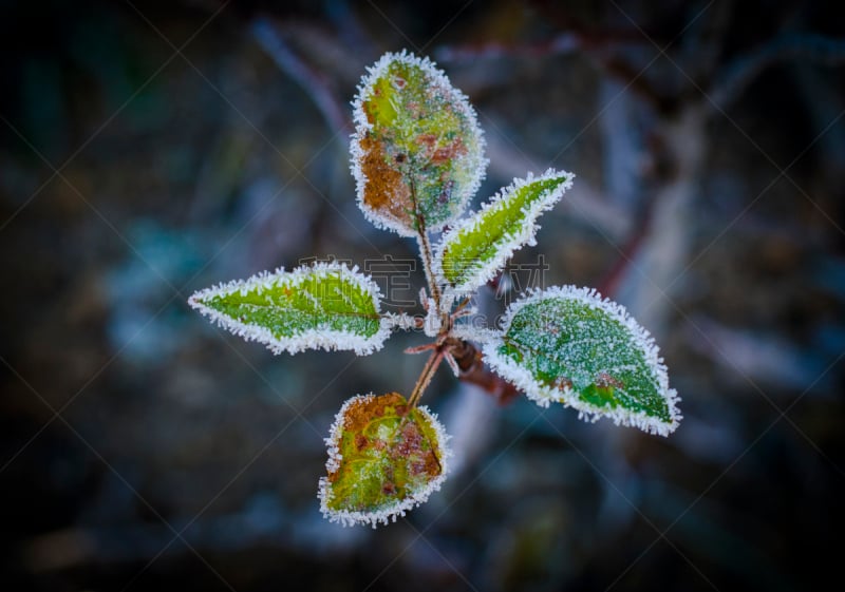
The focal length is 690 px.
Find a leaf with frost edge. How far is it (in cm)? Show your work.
Location: (306, 336)
Edge pixels: (188, 300), (395, 323)
Span in pixels = √((395 - 188)² + (323 - 300)²) = 208 px
True span ≈ 3.1 cm
Distance = focal length · true span / span in pixels = 690 · 3.1 / 208 = 10.3 cm
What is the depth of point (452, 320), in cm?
11.3
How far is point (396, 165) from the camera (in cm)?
11.4
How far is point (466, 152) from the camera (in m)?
0.12
